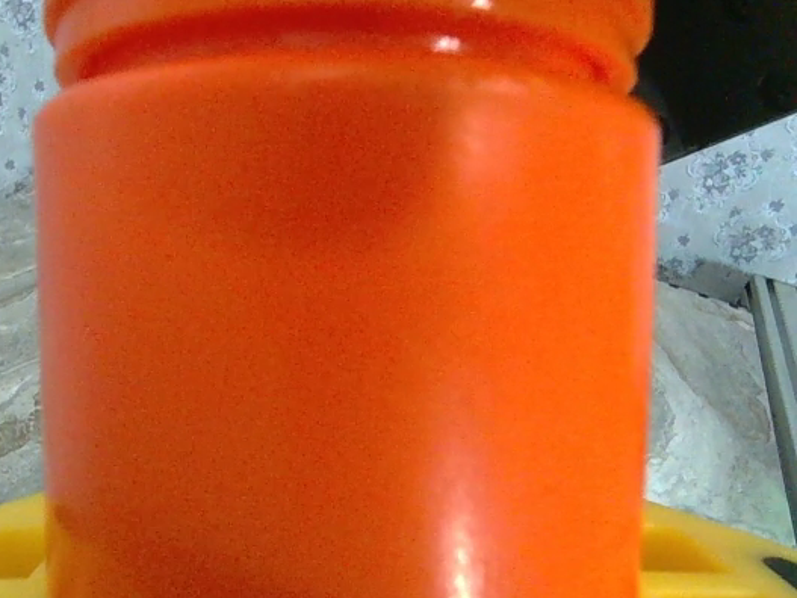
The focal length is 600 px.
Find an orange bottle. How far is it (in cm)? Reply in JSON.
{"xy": [348, 150], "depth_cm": 4.2}
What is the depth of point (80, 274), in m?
0.050
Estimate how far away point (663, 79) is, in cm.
10.7
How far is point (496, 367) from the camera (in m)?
0.044
